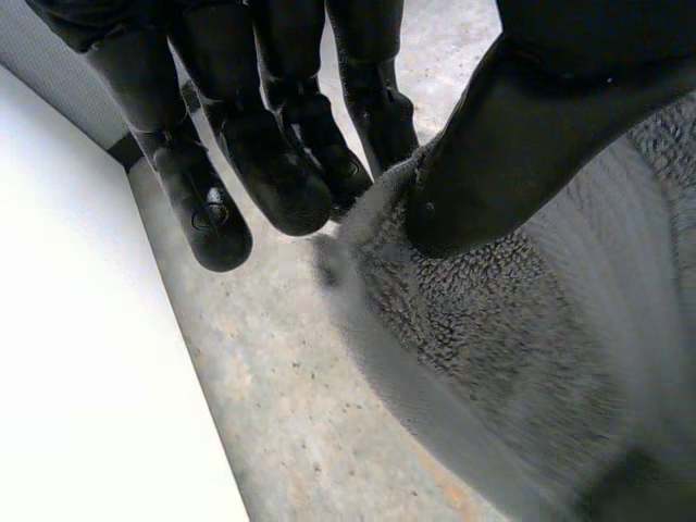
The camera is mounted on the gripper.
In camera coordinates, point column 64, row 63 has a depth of 33.6in.
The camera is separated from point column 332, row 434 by 20.9in.
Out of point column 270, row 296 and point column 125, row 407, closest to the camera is point column 125, row 407.
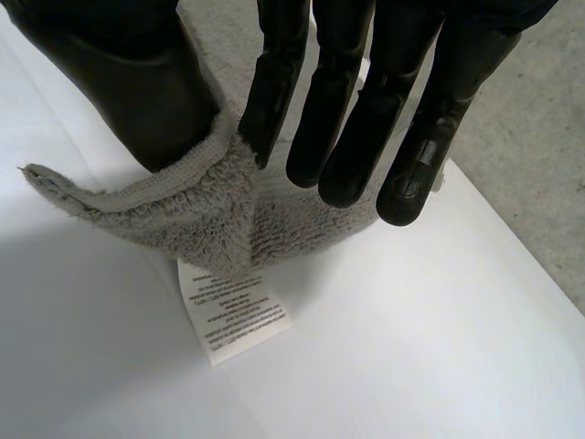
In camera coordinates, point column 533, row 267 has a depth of 20.2in.
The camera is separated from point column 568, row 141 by 19.3in.
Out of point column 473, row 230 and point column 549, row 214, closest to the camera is point column 473, row 230.
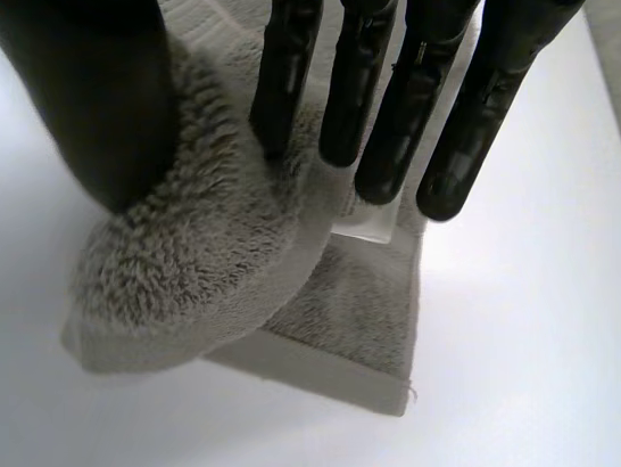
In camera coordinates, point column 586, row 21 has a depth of 23.5in.
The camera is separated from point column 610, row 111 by 22.5in.
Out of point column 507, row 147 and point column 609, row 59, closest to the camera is point column 507, row 147.
